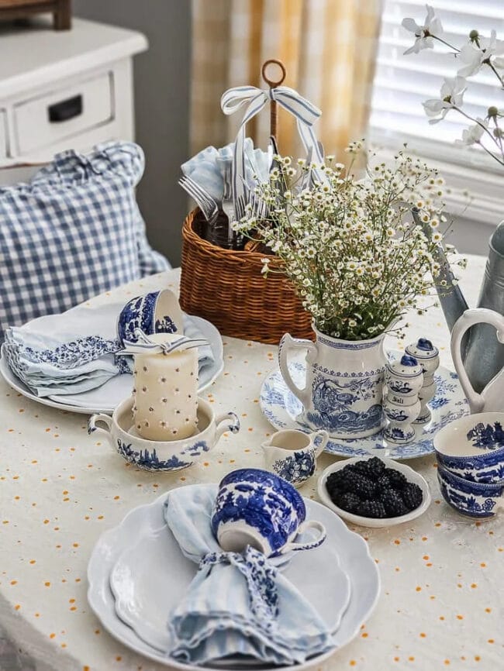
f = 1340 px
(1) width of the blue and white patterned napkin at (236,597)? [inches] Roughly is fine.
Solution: 6 in
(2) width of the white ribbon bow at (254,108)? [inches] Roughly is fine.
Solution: 6 in
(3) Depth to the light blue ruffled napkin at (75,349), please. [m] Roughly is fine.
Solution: 1.77 m
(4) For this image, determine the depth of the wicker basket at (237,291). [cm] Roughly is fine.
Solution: 182 cm
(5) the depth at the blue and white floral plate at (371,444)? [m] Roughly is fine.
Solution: 1.62 m
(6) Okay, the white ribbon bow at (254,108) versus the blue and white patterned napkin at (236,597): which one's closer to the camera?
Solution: the blue and white patterned napkin
